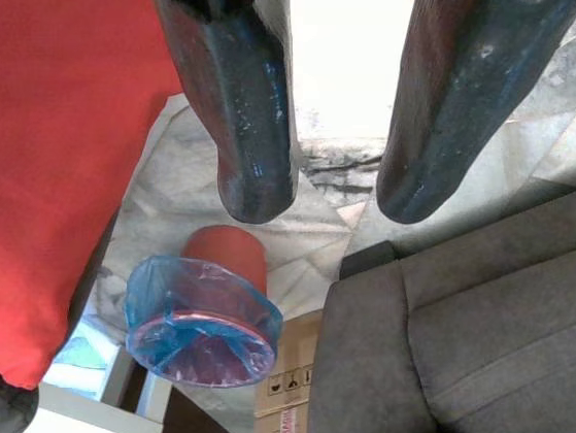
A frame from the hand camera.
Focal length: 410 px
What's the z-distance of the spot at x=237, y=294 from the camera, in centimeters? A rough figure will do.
75 cm.

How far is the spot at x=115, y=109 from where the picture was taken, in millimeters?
395 mm.

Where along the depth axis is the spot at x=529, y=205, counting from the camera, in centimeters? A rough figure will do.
83 cm.

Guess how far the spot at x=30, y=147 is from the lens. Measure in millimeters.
320 mm.

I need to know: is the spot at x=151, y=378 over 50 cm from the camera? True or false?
True.

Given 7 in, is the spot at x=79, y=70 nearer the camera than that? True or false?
False.

